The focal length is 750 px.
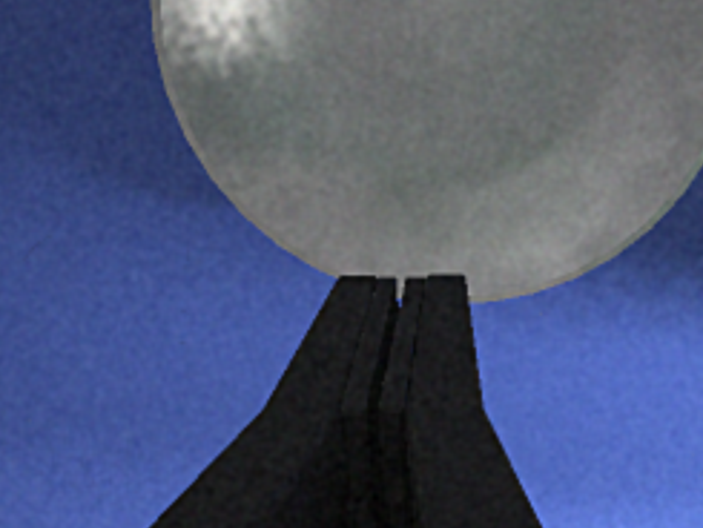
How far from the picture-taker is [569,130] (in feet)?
0.90

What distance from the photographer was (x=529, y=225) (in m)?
0.28

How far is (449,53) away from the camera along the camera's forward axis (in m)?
0.27

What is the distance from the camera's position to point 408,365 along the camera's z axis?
0.07 m

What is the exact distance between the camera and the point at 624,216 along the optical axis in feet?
0.86

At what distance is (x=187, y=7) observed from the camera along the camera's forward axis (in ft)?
0.84

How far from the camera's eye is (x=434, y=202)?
0.29m
